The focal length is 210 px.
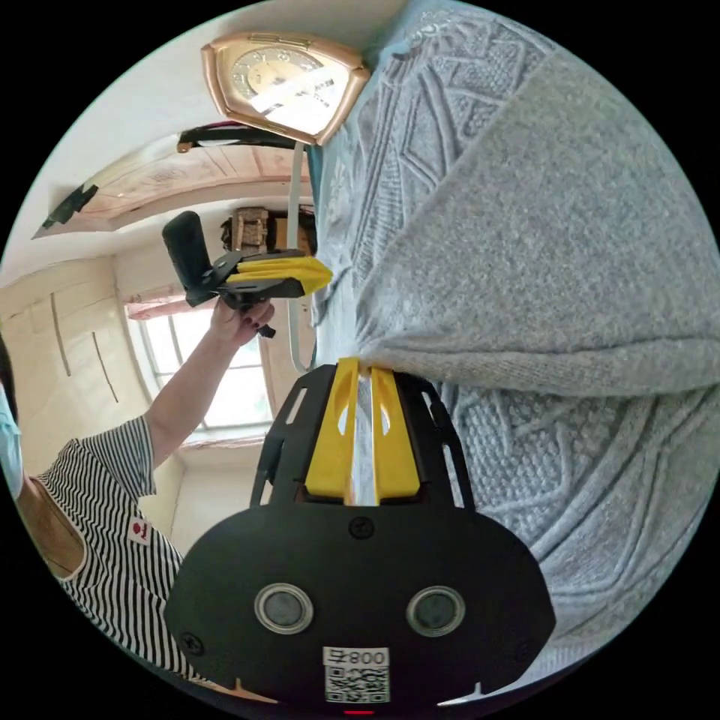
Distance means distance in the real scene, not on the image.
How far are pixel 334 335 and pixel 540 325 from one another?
1.722 ft

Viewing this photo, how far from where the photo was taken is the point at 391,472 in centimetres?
6.5

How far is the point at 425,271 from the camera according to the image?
16.1 cm

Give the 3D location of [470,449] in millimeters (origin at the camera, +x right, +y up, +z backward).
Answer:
(78, -60, -138)

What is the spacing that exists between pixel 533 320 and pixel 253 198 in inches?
85.39

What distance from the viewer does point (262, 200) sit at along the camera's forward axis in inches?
56.95

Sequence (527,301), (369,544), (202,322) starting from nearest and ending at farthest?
(369,544) < (527,301) < (202,322)

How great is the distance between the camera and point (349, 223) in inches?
13.15

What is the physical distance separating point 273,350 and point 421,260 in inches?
128.89

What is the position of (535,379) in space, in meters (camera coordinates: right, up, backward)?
(0.089, -0.006, -0.089)

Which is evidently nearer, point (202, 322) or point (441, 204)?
point (441, 204)

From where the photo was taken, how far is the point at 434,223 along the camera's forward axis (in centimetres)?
14.1

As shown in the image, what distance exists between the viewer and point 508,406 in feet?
0.356

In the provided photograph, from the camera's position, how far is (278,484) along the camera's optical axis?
0.059m

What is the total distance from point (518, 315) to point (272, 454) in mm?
134

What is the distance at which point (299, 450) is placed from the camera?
7.0 cm

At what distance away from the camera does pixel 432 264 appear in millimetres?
152

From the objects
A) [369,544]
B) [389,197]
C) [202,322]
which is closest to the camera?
[369,544]

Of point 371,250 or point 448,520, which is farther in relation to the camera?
point 371,250

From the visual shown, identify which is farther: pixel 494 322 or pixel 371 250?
pixel 371 250

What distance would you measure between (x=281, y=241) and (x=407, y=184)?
2215mm

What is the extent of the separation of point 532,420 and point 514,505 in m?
0.062

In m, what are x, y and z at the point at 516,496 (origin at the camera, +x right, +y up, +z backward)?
(0.098, -0.083, -0.101)
